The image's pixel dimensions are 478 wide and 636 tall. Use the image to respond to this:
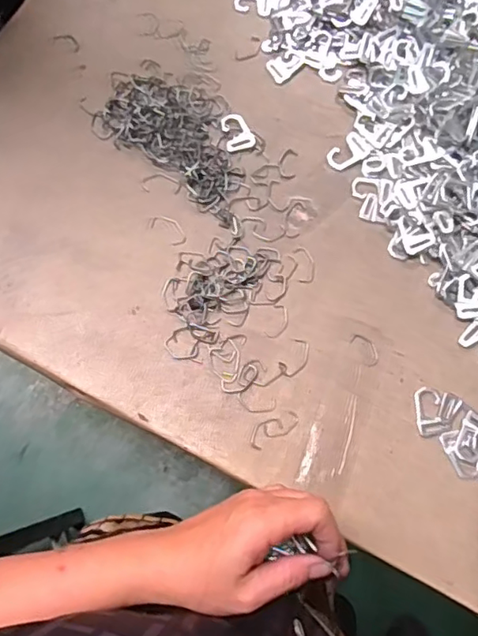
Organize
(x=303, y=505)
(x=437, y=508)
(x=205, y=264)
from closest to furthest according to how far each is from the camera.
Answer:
(x=303, y=505) → (x=437, y=508) → (x=205, y=264)

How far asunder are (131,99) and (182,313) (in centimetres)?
24.3

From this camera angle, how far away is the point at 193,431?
1.614 feet

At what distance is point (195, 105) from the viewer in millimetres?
585

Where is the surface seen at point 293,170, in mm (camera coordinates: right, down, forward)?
(57, -154, 567)

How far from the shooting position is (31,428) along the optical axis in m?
1.30

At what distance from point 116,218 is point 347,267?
0.23m

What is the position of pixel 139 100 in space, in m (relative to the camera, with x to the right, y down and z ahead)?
(-0.105, -0.230, 0.579)

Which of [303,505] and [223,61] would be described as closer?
[303,505]

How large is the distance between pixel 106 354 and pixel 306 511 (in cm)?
25.0

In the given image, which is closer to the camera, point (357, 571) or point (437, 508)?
point (437, 508)

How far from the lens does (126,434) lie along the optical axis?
130.5 centimetres

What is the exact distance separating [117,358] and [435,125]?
15.42 inches

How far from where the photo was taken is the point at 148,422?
0.49 meters

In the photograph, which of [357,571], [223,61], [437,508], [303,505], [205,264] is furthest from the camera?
[357,571]

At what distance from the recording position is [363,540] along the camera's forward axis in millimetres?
471

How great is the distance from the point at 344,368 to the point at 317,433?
0.07 metres

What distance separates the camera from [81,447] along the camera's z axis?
1289 millimetres

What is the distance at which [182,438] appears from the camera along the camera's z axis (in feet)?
1.61

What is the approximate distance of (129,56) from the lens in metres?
0.61

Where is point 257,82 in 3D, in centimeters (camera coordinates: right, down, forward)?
(2.0, -26.1, 60.1)

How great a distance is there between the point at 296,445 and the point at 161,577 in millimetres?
179

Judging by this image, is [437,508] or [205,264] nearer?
[437,508]
